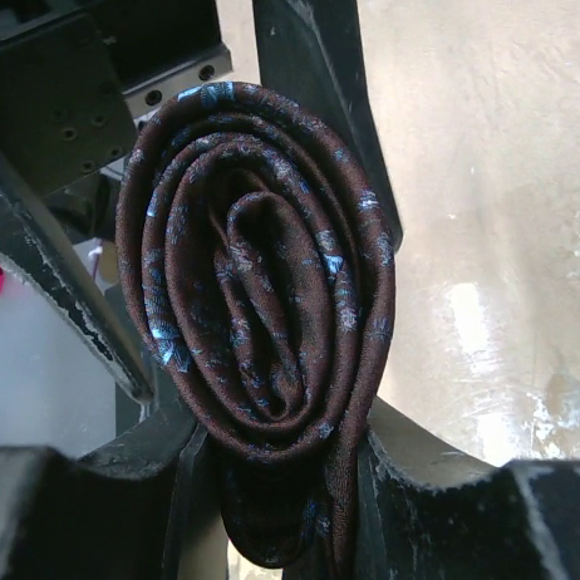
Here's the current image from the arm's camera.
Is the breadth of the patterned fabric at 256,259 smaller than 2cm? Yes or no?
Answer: No.
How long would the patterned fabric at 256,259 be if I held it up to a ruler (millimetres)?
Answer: Roughly 94mm at its longest.
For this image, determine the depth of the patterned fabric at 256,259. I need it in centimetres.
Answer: Somewhere near 9.2cm.
